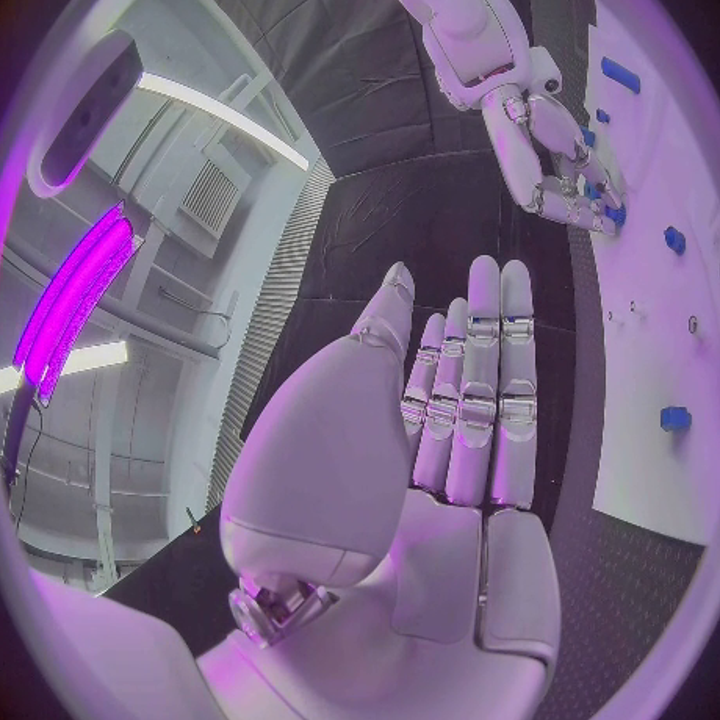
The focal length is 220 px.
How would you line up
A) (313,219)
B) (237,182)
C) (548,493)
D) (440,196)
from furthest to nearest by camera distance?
(237,182)
(313,219)
(440,196)
(548,493)

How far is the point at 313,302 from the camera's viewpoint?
111.1 cm

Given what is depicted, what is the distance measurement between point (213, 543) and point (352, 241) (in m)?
1.242

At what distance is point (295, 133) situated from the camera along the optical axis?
6.438 ft

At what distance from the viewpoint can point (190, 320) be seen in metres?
1.819

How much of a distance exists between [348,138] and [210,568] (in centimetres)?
185.4

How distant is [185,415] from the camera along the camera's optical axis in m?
1.564

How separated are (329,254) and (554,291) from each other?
1.095 meters

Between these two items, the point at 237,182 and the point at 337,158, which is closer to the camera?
the point at 337,158

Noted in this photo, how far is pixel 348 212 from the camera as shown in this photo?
1152 mm

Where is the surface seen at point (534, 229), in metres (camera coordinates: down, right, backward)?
(-0.449, 0.731, -0.648)

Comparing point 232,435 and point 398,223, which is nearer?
point 398,223

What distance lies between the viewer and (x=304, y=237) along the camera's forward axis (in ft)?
4.447

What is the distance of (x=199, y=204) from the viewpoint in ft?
4.732

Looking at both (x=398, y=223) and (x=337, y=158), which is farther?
(x=337, y=158)

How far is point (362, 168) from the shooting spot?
1223mm

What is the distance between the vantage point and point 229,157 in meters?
1.505

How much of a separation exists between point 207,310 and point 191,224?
0.689 meters

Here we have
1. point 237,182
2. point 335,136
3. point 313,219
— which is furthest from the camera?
point 237,182

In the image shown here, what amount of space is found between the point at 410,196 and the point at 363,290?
1.633 ft

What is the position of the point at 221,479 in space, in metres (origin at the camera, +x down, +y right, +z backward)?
(0.644, -0.946, -1.183)

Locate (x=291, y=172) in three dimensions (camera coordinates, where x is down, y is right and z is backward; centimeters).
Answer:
(-149.7, -69.4, -176.5)

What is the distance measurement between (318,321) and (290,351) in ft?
0.677
